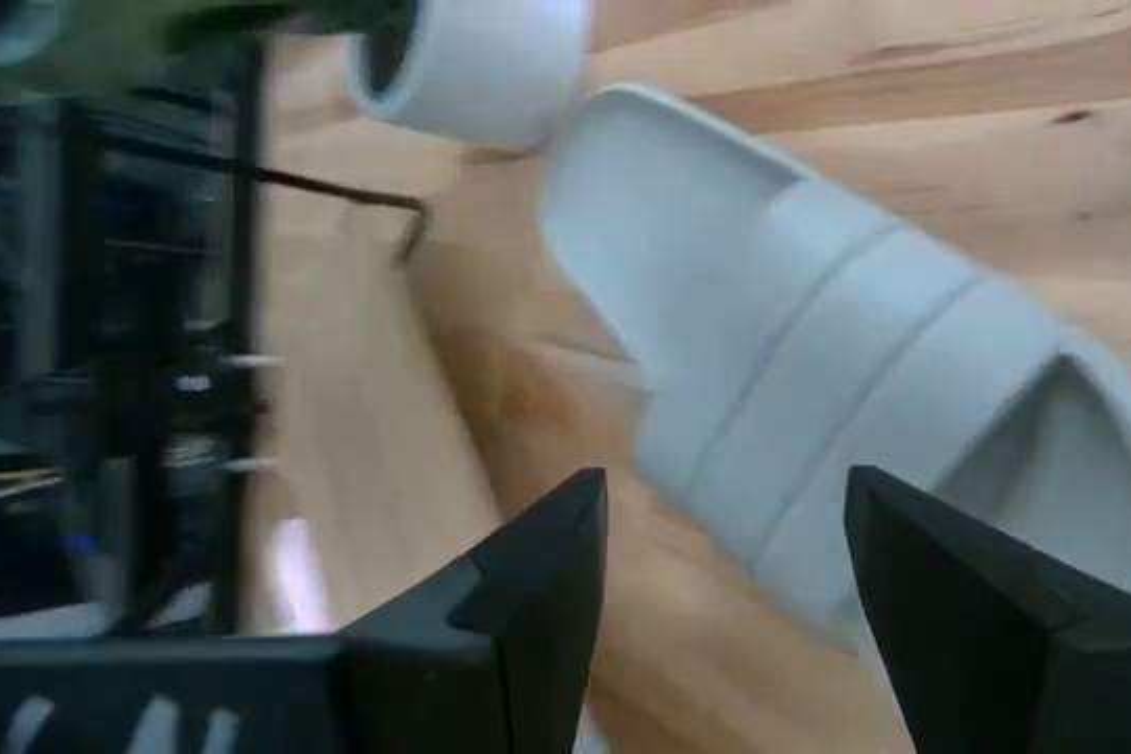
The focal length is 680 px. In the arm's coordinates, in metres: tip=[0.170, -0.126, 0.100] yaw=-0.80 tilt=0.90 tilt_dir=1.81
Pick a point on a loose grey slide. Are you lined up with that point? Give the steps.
Loose grey slide: pixel (868, 398)
Going straight down, the gripper lands at: (969, 465)
Offset right in the picture ≈ -0.009 m
Offset up in the picture ≈ 0.016 m
Picture right, in the arm's axes = (cos(yaw), sin(yaw)) = (cos(-0.80), sin(-0.80)) = (0.697, -0.717)
Picture up, in the arm's axes = (-sin(yaw), cos(yaw)) = (0.717, 0.697)
Move = offset right × picture right + offset up × picture up = -0.009 × (0.697, -0.717) + 0.016 × (0.717, 0.697) = (0.005, 0.018) m
Goal = tip + move = (0.170, -0.126) + (0.005, 0.018) = (0.175, -0.108) m
Distance to move = √(0.005² + 0.018²) = 0.019 m
Lined up (within 0.02 m)? 0.019 < 0.02, so yes
